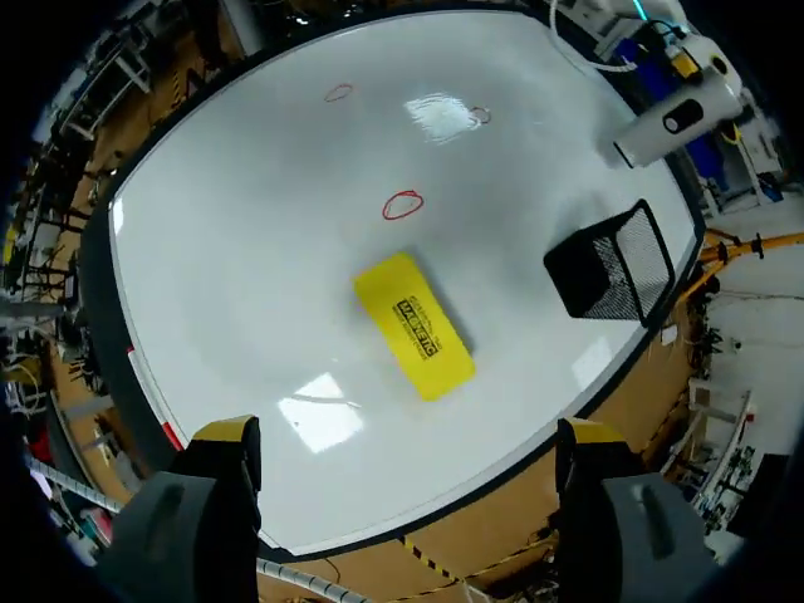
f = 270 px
Before I go further, how long is the yellow eraser @ [395, 294]?
around 4.2 inches

I need the width of the yellow eraser @ [395, 294].
around 1.8 inches

How far is the yellow eraser @ [395, 294] from where the picture was taken?
around 7.5 inches

